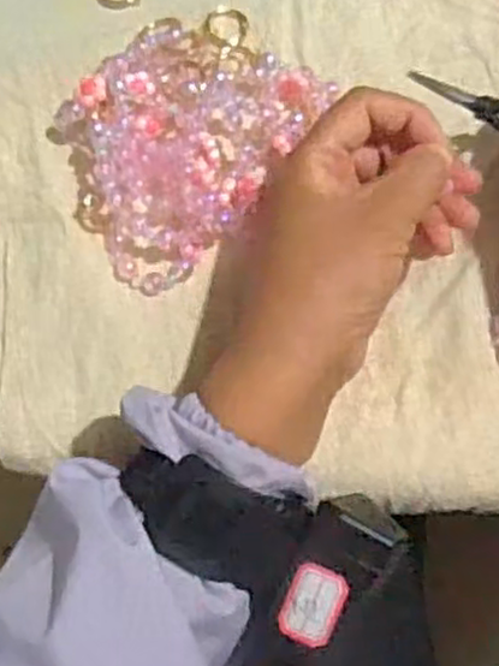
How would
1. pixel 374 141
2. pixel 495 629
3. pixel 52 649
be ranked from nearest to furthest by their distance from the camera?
1. pixel 52 649
2. pixel 374 141
3. pixel 495 629

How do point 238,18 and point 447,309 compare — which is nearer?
point 447,309

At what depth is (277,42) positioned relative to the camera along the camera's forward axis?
0.42 m

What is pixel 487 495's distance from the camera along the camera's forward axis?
370mm

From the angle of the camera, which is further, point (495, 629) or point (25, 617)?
point (495, 629)

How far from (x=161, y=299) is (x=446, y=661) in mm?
616

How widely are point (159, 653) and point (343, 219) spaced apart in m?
0.17

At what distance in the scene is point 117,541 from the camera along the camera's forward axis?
30.3 centimetres

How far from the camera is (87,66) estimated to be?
417 millimetres

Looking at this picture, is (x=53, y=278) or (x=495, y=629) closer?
(x=53, y=278)

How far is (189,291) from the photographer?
38.9 cm

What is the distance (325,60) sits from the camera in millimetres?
415

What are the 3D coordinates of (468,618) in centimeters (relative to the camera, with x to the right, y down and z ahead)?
(21.5, 28.0, 86.1)

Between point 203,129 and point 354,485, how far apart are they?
17.2 centimetres

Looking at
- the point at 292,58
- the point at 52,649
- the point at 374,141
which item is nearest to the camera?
the point at 52,649

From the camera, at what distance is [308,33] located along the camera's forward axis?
41.9cm

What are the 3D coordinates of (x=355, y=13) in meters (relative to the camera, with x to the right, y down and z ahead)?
(0.054, -0.163, 0.421)

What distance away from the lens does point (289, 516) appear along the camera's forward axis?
12.50 inches

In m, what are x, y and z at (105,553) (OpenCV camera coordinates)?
(-0.050, 0.076, 0.301)

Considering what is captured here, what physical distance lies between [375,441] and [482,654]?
57.1cm

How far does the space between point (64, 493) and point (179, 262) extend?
119 mm

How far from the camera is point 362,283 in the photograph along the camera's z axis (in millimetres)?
320

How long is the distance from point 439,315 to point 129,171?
154 mm
